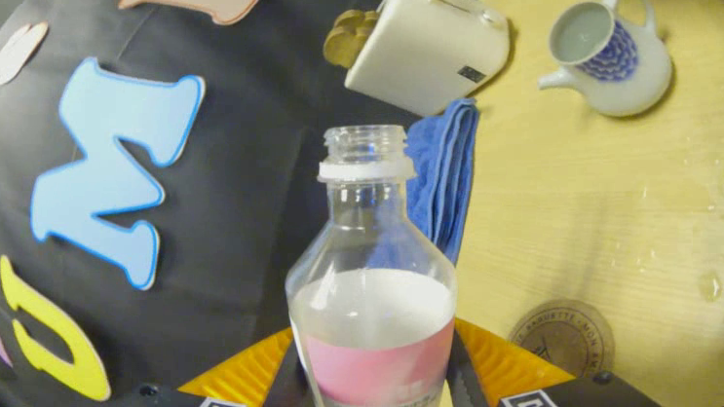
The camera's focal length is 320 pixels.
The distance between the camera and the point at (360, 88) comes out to 40.0 centimeters.
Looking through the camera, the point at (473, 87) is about 35.1 centimeters away.
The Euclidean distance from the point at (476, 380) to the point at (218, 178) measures 38.7 centimeters.
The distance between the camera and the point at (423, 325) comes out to 8.8 centimeters.
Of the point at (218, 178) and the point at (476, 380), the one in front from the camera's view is the point at (476, 380).
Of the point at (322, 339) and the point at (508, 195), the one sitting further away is the point at (508, 195).
